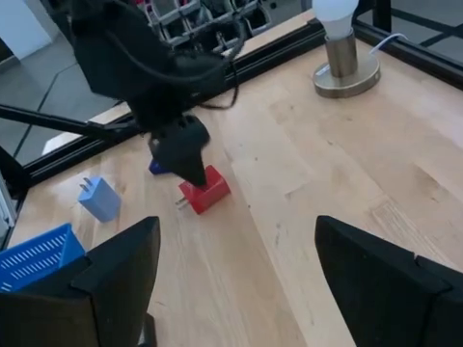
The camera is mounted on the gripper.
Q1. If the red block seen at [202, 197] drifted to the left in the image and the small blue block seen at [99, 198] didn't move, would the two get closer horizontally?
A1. Yes.

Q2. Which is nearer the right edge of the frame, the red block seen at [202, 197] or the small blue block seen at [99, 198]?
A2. The red block.

